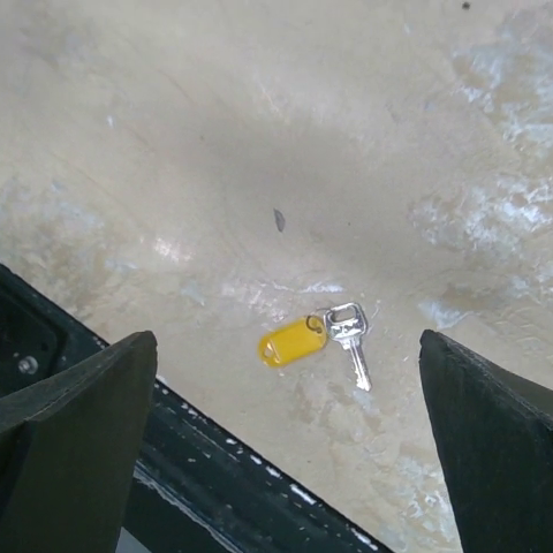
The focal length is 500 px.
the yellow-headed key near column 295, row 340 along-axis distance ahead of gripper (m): 0.105
